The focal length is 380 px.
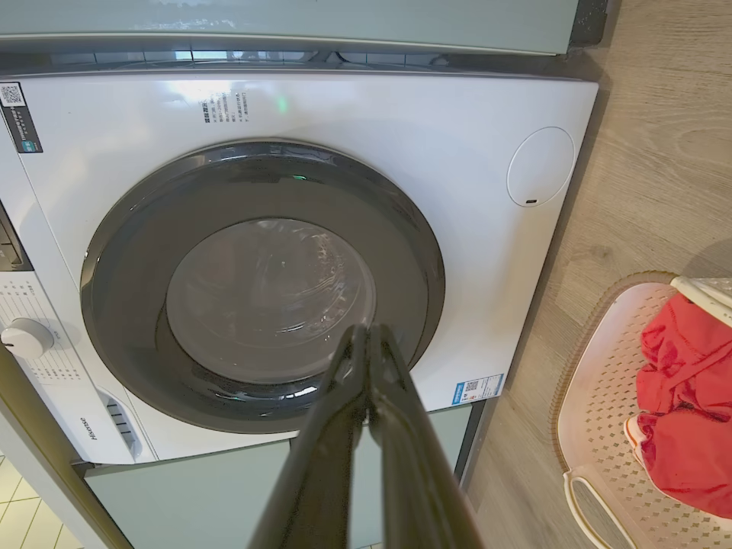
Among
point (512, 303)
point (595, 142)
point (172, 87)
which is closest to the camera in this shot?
point (172, 87)

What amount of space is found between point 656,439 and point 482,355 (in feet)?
1.07

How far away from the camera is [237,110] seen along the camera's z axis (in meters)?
0.41

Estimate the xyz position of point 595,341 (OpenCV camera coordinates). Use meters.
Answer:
(0.259, 0.076, 0.421)

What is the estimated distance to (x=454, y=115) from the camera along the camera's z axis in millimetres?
478

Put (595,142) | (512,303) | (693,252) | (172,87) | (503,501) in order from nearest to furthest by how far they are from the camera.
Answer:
(172,87), (693,252), (595,142), (512,303), (503,501)

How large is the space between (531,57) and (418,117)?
0.18 meters

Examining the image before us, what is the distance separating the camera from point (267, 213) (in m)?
0.45

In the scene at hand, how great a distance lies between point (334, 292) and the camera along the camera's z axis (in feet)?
1.93

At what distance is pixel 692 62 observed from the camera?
416mm

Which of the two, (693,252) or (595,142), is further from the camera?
(595,142)

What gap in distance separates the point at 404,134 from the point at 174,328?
0.41 meters

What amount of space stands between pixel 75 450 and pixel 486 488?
3.054ft

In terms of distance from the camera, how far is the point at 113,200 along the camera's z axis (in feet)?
1.39

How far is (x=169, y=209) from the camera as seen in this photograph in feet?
1.37

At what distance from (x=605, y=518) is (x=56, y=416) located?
77.6 centimetres

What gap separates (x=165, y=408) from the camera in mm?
555

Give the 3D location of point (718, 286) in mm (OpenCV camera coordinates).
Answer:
(319, 11, 330)

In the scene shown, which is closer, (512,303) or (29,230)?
(29,230)

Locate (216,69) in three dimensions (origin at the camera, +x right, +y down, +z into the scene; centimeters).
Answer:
(-16.4, -22.4, 40.2)

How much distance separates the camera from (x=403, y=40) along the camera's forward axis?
17.07 inches

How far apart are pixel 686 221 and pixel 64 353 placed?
0.83 m
